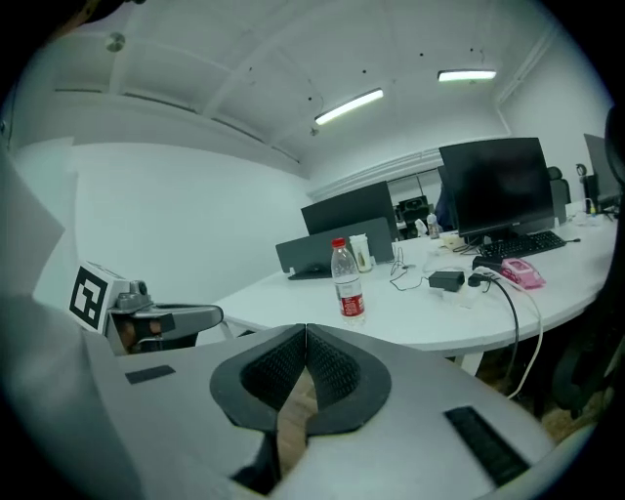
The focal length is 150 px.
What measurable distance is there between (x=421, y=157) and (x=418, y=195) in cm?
90.1

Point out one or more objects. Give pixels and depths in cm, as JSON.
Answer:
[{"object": "bottle", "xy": [347, 280], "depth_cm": 33.0}]

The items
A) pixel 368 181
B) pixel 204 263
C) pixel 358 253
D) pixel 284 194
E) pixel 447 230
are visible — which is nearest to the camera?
pixel 358 253

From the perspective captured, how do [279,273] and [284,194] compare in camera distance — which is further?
[284,194]

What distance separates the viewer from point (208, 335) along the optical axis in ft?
4.08

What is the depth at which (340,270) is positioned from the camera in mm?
336

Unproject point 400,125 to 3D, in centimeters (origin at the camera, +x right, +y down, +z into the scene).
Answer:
(194.6, -270.5, 230.4)

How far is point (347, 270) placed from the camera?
33.1 centimetres

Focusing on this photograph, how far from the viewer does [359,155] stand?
2922 mm

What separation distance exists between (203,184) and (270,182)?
1260mm

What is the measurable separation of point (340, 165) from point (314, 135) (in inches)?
39.99

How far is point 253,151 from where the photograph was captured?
90.26 inches

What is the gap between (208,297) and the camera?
1330 mm

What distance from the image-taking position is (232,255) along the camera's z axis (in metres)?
1.67

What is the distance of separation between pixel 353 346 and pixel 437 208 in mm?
1567

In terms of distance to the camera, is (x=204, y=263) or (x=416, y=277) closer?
(x=416, y=277)

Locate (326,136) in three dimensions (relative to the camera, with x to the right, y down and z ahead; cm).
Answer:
(39.5, -276.9, 302.0)

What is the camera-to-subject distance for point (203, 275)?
1.33 metres
